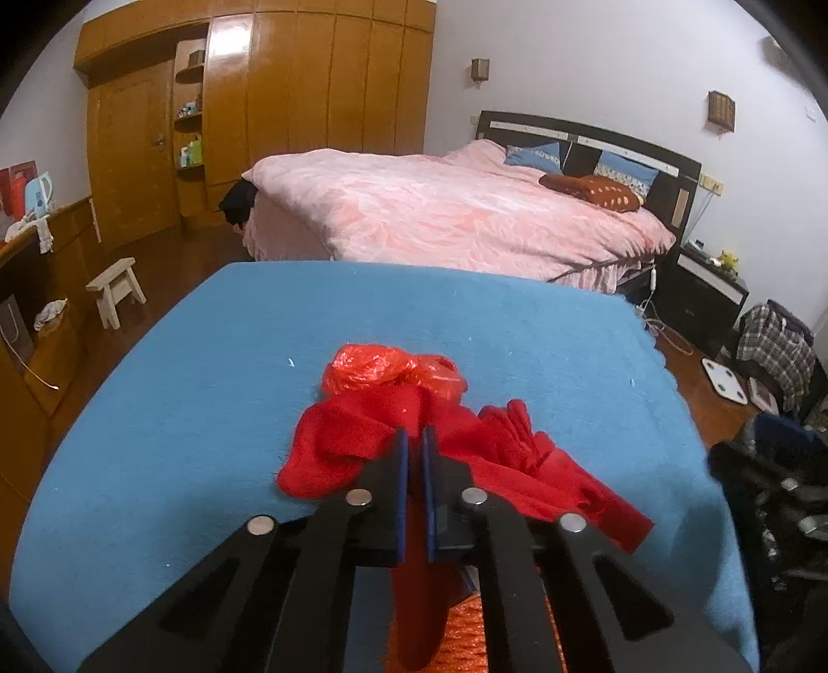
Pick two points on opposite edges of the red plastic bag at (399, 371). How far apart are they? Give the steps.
Real size: about 9.0 cm
Edge pixels: (325, 368), (461, 375)
Size in pixels = sqrt((461 - 325)^2 + (375 - 368)^2) = 136 px
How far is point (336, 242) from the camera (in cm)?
51.2
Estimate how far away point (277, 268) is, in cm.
38.6
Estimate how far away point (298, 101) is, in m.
2.030
